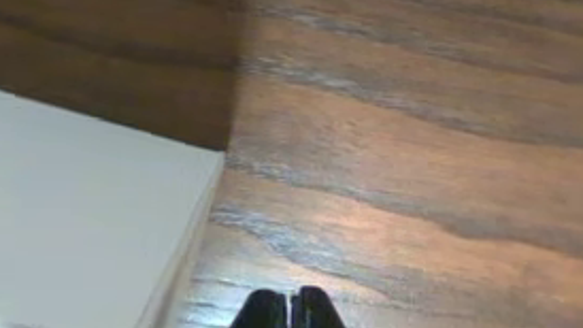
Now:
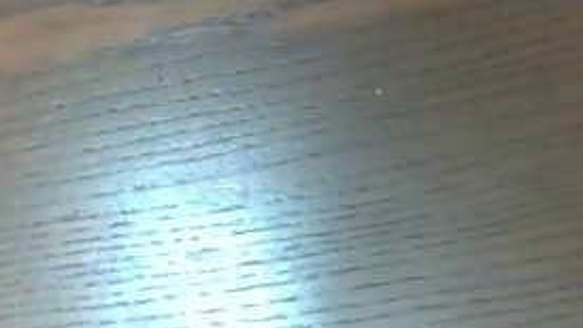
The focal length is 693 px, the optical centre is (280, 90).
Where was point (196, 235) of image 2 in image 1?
out of view
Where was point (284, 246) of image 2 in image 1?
out of view
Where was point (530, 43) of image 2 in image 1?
out of view
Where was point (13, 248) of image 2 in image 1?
out of view
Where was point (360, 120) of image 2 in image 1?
out of view
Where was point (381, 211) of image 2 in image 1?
out of view
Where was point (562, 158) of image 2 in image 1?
out of view
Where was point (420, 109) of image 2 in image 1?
out of view
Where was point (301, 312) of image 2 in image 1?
out of view
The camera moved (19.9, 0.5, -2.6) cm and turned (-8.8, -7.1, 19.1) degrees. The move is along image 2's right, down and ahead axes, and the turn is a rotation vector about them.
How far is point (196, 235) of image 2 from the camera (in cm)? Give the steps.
Match in image 1: out of view, so can't triangulate
Depth by eye ≈ 20.5 cm
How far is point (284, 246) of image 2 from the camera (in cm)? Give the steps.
Match in image 1: out of view, so can't triangulate
Depth by eye ≈ 20.3 cm
